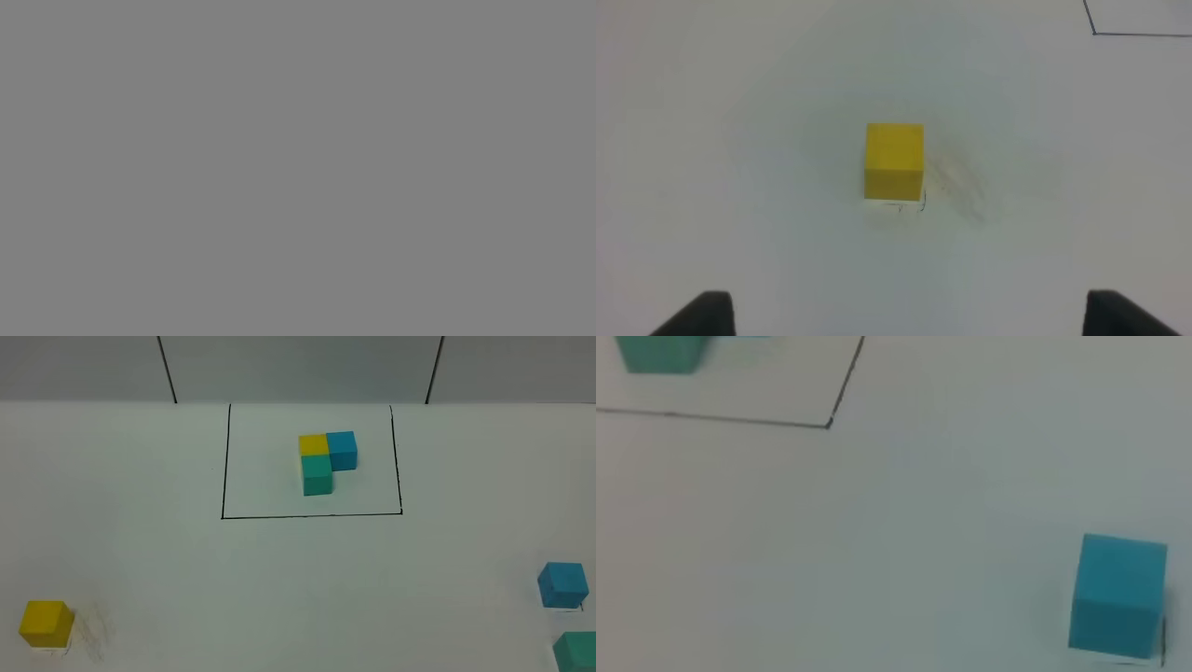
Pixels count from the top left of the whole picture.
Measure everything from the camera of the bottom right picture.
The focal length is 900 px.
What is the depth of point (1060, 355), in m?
0.587
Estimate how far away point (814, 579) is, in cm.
46.7
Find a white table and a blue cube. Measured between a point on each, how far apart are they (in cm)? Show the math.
White table: pixel (883, 652), depth: about 43.9 cm
Blue cube: pixel (1118, 592), depth: about 41.2 cm
Gap across the image: about 11.4 cm
Depth gap = 43.9 - 41.2 = 2.7 cm
Total distance = sqrt(gap across the image^2 + depth gap^2) = sqrt(11.4^2 + 2.7^2) = 11.7 cm
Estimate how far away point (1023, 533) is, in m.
0.489
